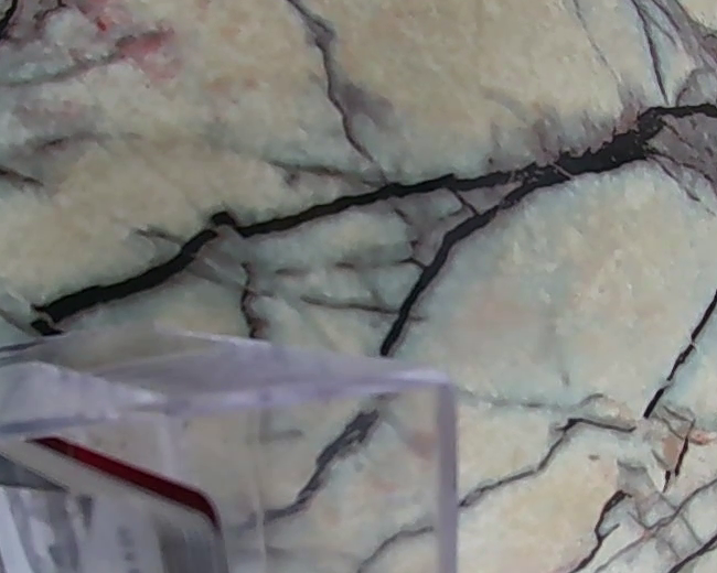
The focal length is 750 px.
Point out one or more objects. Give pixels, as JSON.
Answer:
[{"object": "clear stand", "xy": [281, 385]}]

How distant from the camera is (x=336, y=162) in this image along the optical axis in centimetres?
15.8

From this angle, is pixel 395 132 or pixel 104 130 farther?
pixel 395 132

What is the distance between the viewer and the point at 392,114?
0.534 ft

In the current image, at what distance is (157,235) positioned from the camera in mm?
142

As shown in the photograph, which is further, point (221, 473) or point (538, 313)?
point (538, 313)

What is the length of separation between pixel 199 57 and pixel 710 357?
17.5 cm

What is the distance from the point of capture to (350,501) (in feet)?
0.534

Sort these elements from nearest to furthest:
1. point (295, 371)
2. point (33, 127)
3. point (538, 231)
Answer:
point (33, 127) < point (295, 371) < point (538, 231)

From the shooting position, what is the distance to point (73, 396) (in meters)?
0.129

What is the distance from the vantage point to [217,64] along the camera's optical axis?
14.5 centimetres

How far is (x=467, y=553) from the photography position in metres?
0.179

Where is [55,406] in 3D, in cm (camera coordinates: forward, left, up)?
(12.6, 5.5, -2.1)

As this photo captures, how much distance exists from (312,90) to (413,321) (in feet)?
0.181

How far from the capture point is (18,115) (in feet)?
0.423

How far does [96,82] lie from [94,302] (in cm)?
4.4

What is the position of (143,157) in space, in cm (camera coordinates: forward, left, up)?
(14.0, 4.1, 2.6)

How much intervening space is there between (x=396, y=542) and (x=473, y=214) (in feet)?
0.260
